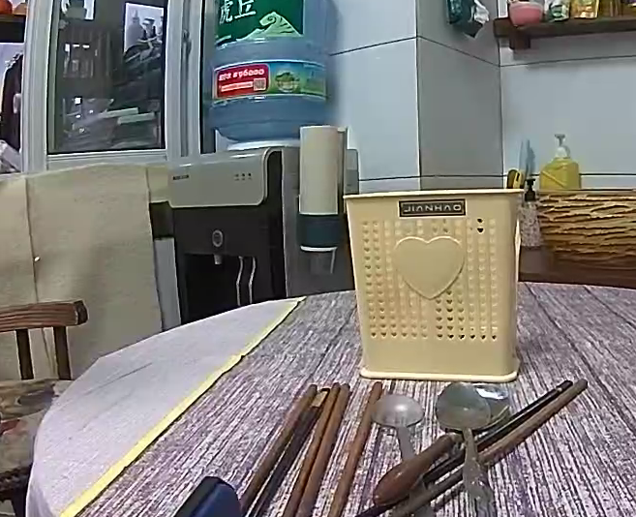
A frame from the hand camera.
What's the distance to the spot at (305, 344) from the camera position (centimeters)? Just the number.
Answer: 63.1
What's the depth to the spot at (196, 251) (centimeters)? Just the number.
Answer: 127.7
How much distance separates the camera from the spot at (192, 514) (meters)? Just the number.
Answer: 0.101
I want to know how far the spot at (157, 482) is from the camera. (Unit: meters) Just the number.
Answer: 0.339
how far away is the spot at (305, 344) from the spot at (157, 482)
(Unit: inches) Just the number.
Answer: 12.2
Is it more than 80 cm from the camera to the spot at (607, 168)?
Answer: Yes.
